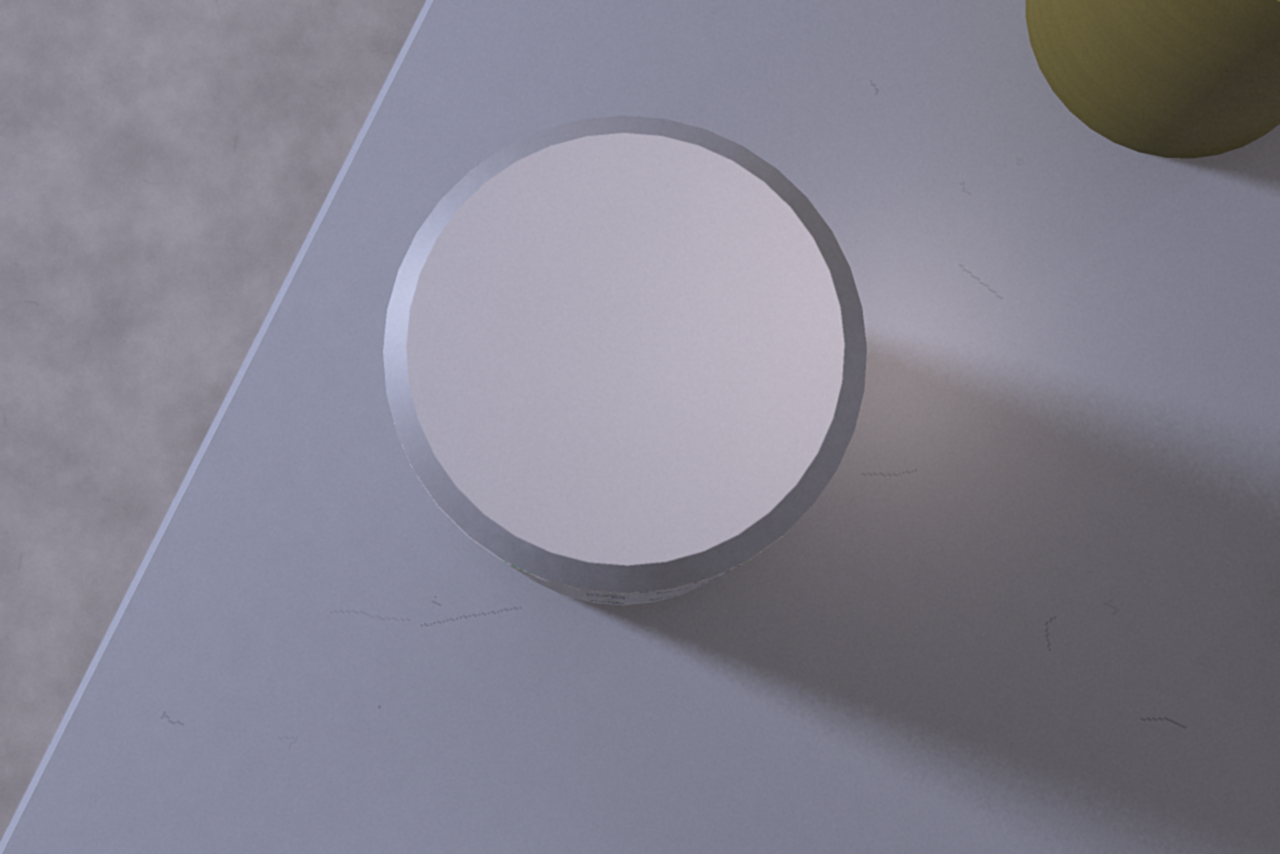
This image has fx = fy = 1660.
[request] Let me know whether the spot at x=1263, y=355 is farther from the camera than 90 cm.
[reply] Nope.
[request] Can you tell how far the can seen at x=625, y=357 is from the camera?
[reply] About 25.0 cm from the camera.
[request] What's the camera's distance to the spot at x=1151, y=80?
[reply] 33.4 cm.
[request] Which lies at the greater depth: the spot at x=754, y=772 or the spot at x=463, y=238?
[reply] I'd go with the spot at x=754, y=772.
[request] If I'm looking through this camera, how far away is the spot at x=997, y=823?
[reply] 35.1 cm from the camera.
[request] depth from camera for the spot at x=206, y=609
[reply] Close to 35.4 cm.
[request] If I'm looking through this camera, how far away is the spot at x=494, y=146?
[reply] That's 36.7 cm.
